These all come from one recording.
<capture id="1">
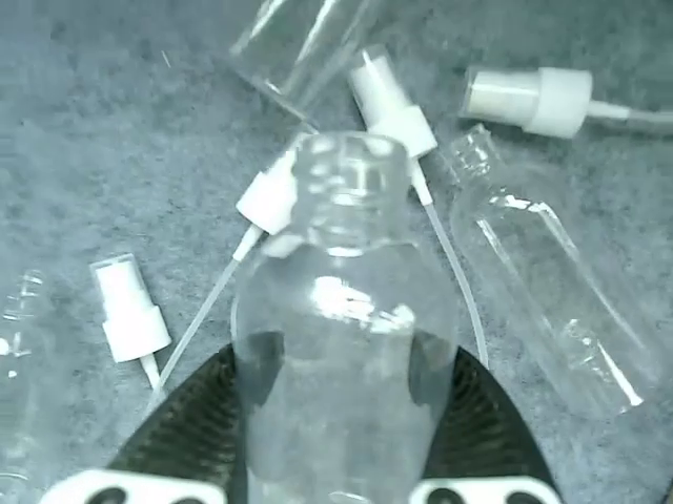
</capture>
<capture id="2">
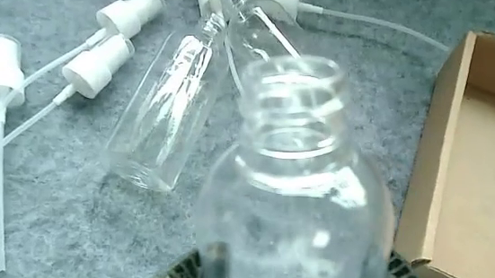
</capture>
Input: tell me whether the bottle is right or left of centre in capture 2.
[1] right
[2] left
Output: 2
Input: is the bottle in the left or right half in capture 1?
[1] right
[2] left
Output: 1
